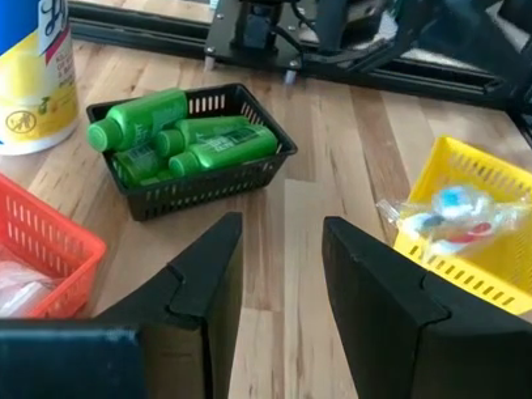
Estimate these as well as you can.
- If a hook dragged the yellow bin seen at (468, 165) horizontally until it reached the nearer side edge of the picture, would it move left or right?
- right
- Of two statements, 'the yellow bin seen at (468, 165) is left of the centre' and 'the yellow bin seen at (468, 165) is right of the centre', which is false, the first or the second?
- the first
